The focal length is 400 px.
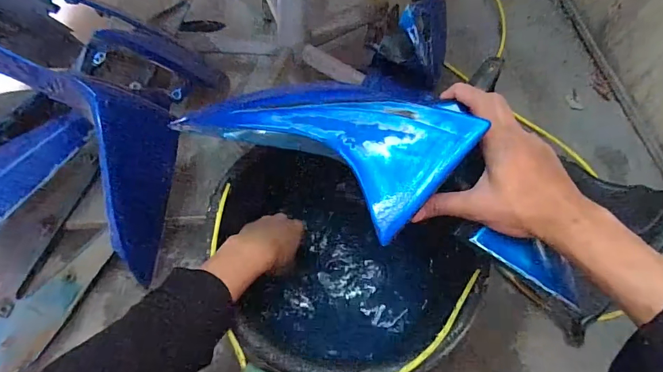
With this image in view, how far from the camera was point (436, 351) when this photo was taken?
1.336 feet

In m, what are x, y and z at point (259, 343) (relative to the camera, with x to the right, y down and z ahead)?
(-0.072, 0.157, 0.407)

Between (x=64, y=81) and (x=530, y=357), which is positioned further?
(x=530, y=357)

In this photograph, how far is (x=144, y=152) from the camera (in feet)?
1.940

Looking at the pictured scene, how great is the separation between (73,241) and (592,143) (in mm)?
1096

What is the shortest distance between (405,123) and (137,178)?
43.0 cm

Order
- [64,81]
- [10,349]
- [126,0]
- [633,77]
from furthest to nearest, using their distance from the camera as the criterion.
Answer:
[126,0] → [633,77] → [10,349] → [64,81]

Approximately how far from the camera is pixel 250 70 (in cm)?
91.8

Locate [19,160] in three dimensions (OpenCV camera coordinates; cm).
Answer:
(-44.7, -3.8, 58.1)

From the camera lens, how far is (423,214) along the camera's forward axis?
35.9 cm

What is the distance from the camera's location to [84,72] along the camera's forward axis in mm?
528

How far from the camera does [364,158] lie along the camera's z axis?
13.79 inches

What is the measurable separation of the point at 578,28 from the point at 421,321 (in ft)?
3.229

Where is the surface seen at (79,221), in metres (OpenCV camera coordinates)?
(-0.453, 0.063, 0.730)

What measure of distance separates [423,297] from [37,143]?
0.607m

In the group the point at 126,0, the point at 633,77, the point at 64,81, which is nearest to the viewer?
the point at 64,81

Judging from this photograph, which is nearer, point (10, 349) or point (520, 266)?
point (520, 266)

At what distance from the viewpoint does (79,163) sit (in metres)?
0.702

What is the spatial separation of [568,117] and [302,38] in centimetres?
66.1

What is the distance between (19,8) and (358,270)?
69.6 centimetres

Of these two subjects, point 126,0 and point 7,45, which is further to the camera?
point 126,0

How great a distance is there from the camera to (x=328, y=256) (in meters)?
0.574

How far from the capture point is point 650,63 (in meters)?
0.879
